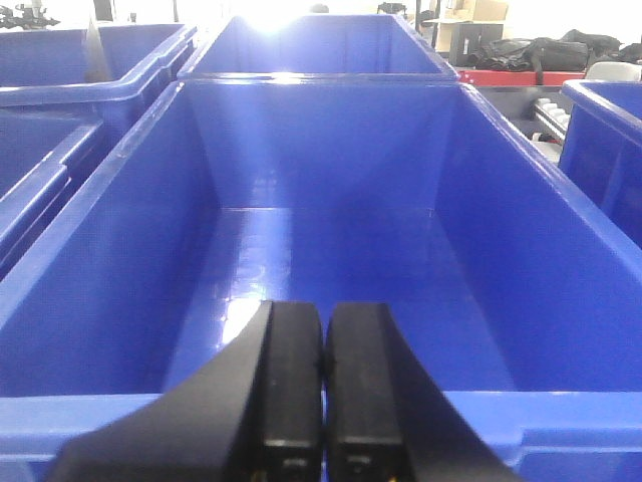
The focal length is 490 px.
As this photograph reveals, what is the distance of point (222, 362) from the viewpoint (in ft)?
0.297

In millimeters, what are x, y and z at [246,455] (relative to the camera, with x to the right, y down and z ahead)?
(-9, 34, 72)

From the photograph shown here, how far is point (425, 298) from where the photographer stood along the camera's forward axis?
0.486 m

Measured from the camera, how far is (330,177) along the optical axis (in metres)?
0.615

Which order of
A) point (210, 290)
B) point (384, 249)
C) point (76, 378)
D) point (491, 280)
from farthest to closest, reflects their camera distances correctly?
1. point (384, 249)
2. point (210, 290)
3. point (491, 280)
4. point (76, 378)

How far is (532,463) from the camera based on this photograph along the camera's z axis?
0.629ft

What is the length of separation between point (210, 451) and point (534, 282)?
0.362m

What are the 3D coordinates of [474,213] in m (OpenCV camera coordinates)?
(0.166, -0.005, 0.497)

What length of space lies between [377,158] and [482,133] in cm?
14.5

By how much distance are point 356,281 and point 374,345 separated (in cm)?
41.0

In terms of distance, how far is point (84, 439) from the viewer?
0.062 metres

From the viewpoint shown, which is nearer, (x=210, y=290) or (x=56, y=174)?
(x=56, y=174)

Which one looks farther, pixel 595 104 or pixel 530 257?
pixel 595 104

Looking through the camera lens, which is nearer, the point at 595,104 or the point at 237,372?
the point at 237,372

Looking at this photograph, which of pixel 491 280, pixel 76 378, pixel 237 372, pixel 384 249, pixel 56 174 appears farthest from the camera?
pixel 384 249

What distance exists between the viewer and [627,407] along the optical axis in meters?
0.189

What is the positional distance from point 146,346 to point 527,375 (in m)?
0.300

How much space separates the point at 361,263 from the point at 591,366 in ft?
0.864

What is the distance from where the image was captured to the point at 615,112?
487 millimetres

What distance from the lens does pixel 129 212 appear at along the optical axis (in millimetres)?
378

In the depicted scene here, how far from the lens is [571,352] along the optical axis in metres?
0.323

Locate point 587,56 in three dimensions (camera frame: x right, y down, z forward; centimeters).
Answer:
(128.9, -75.0, 231.5)

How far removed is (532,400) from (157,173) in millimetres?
356
